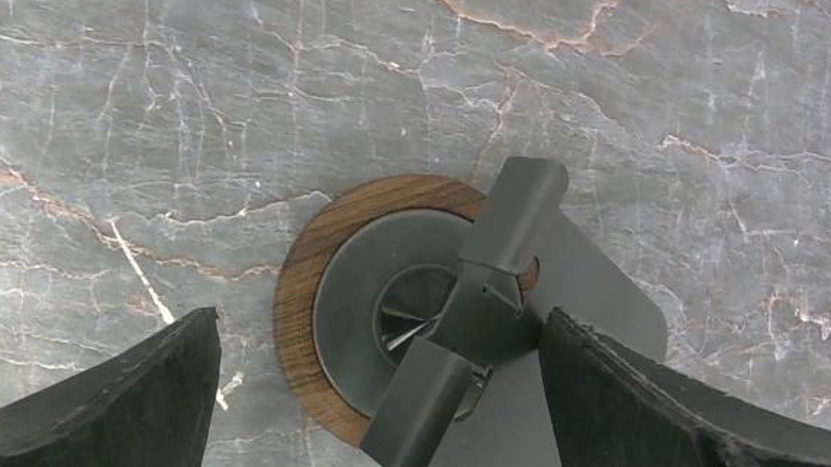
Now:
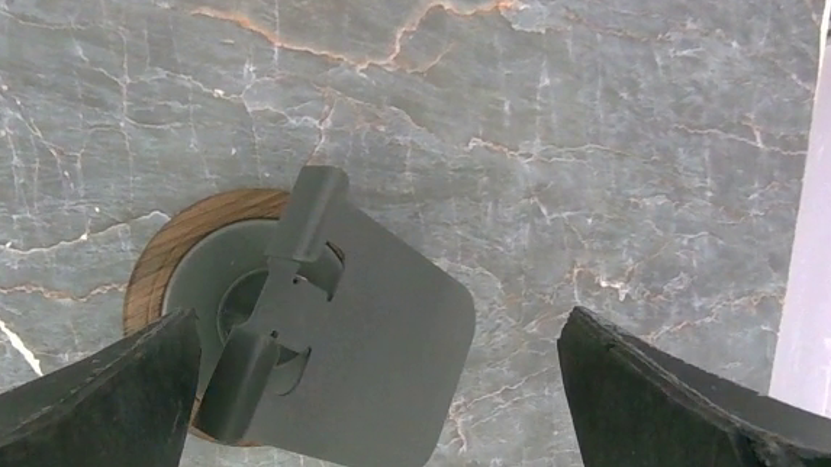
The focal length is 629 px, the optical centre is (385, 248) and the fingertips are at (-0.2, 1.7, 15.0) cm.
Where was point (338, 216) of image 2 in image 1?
[548, 218]
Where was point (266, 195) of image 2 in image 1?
[435, 182]
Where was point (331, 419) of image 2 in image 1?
[500, 451]
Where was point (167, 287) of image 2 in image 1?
[322, 276]
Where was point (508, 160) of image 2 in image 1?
[706, 163]
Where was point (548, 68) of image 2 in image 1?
[766, 59]
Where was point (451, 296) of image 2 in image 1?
[645, 320]
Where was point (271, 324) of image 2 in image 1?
[456, 337]
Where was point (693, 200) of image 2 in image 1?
out of view
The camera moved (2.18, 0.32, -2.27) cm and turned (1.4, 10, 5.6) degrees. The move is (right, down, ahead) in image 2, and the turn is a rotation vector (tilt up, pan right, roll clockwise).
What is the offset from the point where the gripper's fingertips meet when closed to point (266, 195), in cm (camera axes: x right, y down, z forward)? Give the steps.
Match in image 1: (435, 182)
Lens distortion: small
Without the rotation = (435, 182) rotated by (-1.4, -10, -5.6) degrees = (319, 198)
Disparity in x = 319 - 266 = 53 px
Pixels from centre = 319 - 385 = -66 px
Depth = (focal length * move right - pixels from centre * move ahead) / disparity = (629 * 2.18 - (-66) * (-2.27)) / 53 = (1371.22 - 149.82) / 53 = 1221.4 / 53 = 23.0 cm
Right of the camera = (x - centre x) * depth / focal length = (266 - 385) * 23.0 / 629 = -4.4 cm
Down from the camera = (y - centre y) * depth / focal length = (195 - 248) * 23.0 / 629 = -1.9 cm
From the fingertips = (right, down, depth) - fingertips = (-4.4, -1.9, 23.0) - (-0.2, 1.7, 15.0) = (-4.2, -3.6, 8.0) cm
Between the fingers? no
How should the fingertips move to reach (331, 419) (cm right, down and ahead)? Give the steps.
Match in image 1: (500, 451)
Lens distortion: small
Without the rotation = (500, 451) rotated by (-1.4, -10, -5.6) degrees = (409, 457)
Disparity in x = 409 - 331 = 78 px
Pixels from centre = 409 - 385 = 24 px
Depth = (focal length * move right - pixels from centre * move ahead) / disparity = (629 * 2.18 - 24 * (-2.27)) / 78 = (1371.22 - (-54.48)) / 78 = 1425.7 / 78 = 18.3 cm
Right of the camera = (x - centre x) * depth / focal length = (331 - 385) * 18.3 / 629 = -1.6 cm
Down from the camera = (y - centre y) * depth / focal length = (419 - 248) * 18.3 / 629 = 5.0 cm
From the fingertips = (right, down, depth) - fingertips = (-1.6, 5.0, 18.3) - (-0.2, 1.7, 15.0) = (-1.4, 3.3, 3.3) cm
Between the fingers? no
